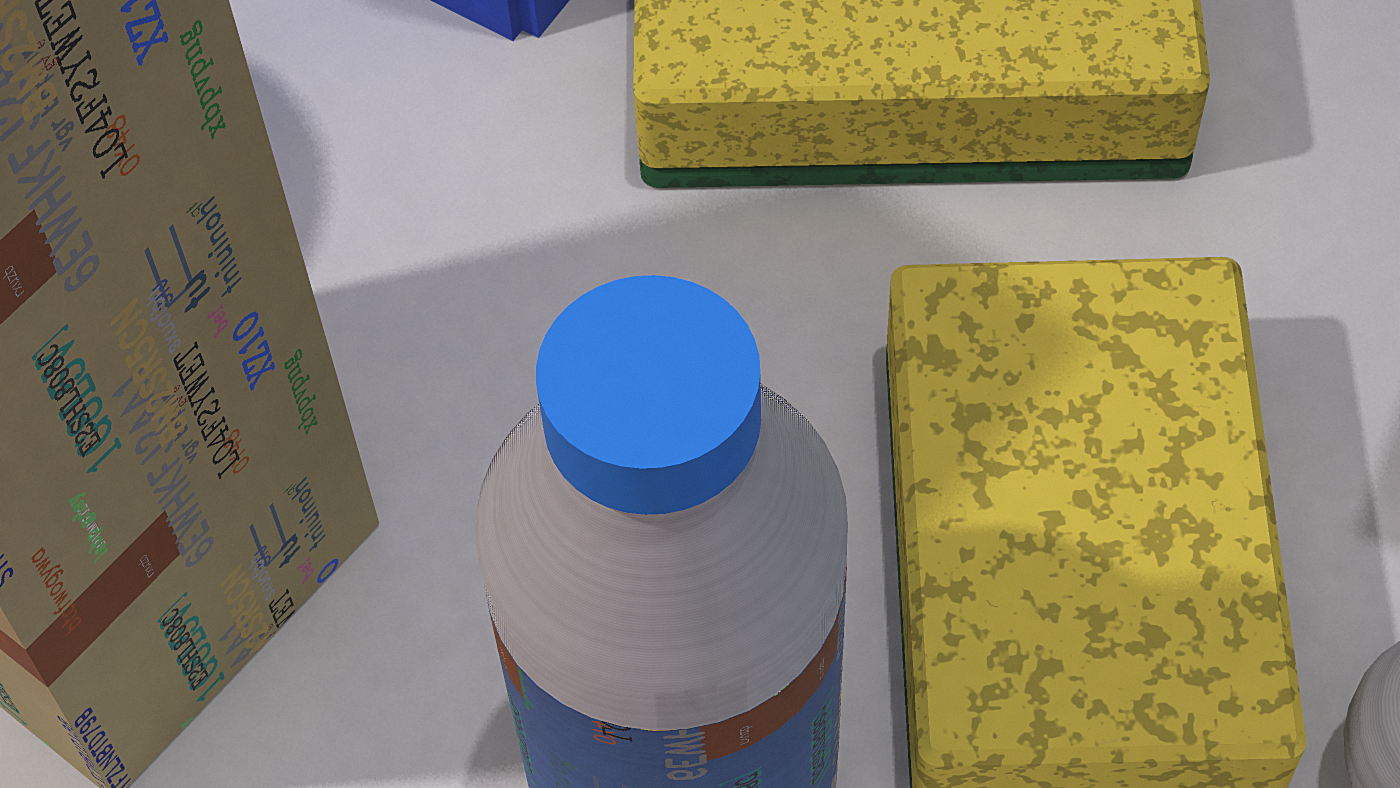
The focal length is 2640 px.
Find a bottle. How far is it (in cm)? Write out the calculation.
Location: (665, 556)
Endpoints: (475, 531), (847, 531)
Size in the image = 847 - 475 = 372 px
Real size: about 5.4 cm
Distance from the camera = focal length * real size / size in the image = 2640 * 5.4 / 372 = 38.3 cm
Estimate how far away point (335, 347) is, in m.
0.522
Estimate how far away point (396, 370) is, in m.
0.519
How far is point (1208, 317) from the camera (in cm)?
48.3
